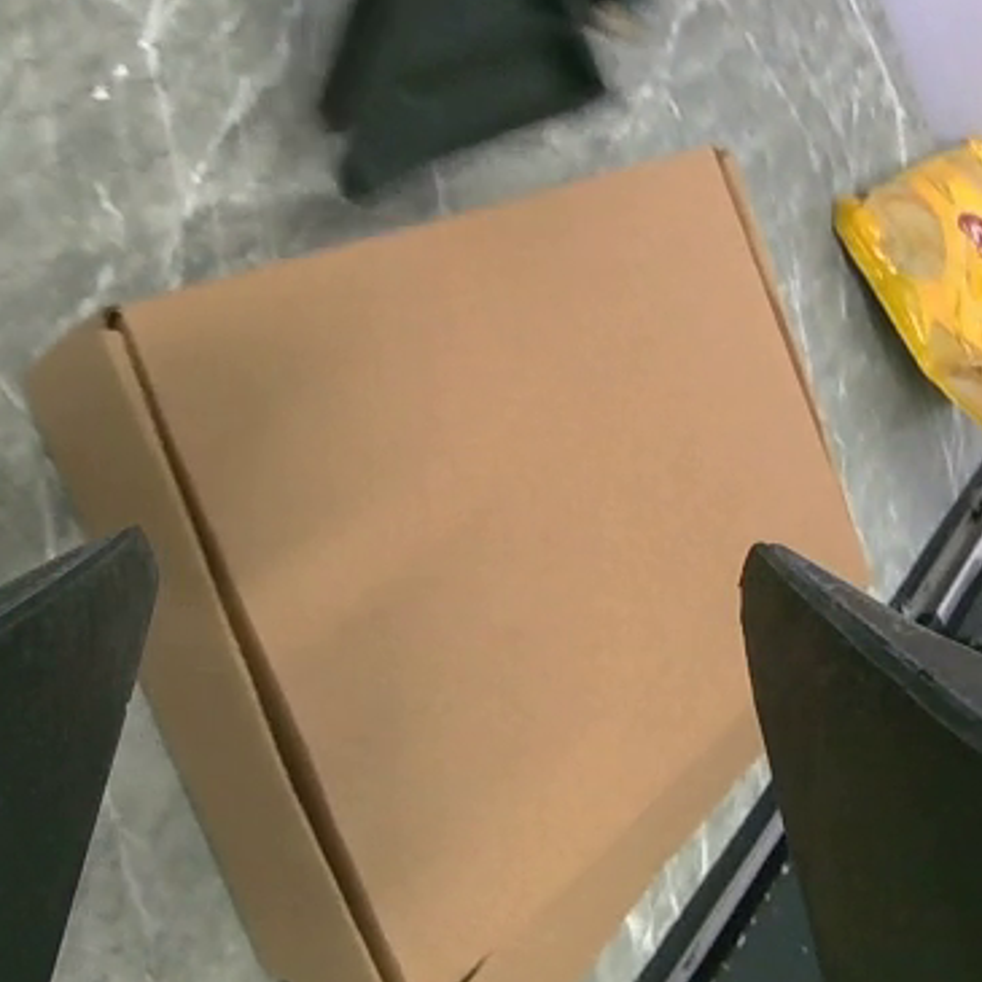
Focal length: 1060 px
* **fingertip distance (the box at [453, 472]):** 14 cm
